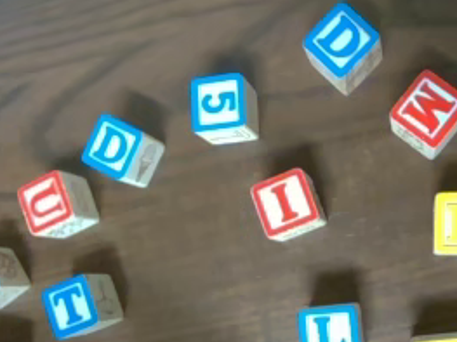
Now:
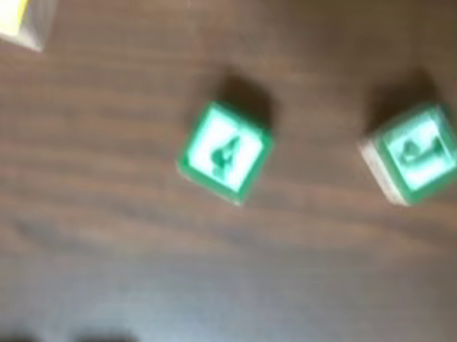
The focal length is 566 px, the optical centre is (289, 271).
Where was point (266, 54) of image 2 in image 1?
out of view
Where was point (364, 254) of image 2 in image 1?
out of view
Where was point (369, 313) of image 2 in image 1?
out of view
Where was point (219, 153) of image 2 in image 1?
out of view
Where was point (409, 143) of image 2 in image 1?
out of view
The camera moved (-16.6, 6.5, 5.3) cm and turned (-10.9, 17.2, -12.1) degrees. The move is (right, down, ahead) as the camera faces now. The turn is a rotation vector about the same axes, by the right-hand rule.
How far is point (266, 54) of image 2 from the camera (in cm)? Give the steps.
In image 1: out of view, so can't triangulate
Estimated depth ≈ 25.3 cm
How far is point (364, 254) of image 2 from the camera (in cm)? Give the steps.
In image 1: out of view, so can't triangulate
Estimated depth ≈ 27.1 cm
